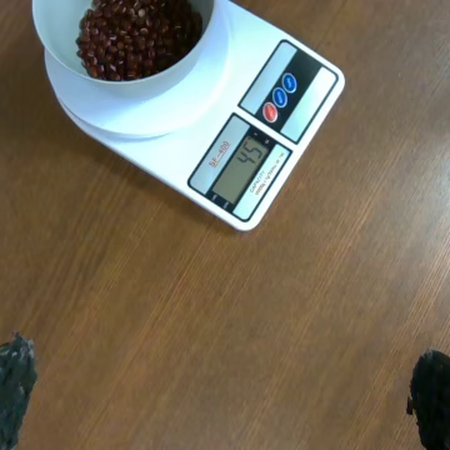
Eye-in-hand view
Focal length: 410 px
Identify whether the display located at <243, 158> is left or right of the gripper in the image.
right
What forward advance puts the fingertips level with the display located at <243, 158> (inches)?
9.2
